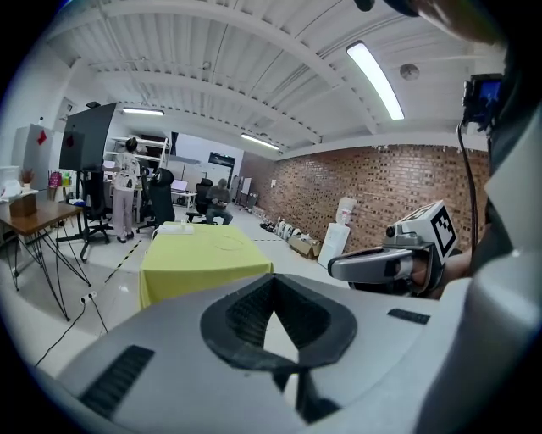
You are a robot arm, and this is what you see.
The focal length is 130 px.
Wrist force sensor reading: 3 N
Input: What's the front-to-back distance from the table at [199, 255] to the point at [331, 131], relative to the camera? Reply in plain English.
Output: It's 2.10 metres deeper.
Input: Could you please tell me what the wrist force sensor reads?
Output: It reads 3 N.
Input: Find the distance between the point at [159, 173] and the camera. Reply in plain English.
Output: I'd estimate 1.01 metres.
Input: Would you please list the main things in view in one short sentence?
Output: I can see a cloth-covered table, a wooden table, office chairs, people, a large dark screen or panel, a brick wall, ceiling lights and gripper parts.
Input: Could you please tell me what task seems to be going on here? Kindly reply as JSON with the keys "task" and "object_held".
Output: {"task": "unclear; the gripper is facing a cloth-covered table", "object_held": null}
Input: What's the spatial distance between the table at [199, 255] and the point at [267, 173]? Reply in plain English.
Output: I'd say 5.12 metres.
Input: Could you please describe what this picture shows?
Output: A wide fisheye view from a gripper shows a bright workshop-like room with a table under a yellow-green cloth, a brick wall, a few people in the background and another gripper-like device with a black-and-white marker on the right.
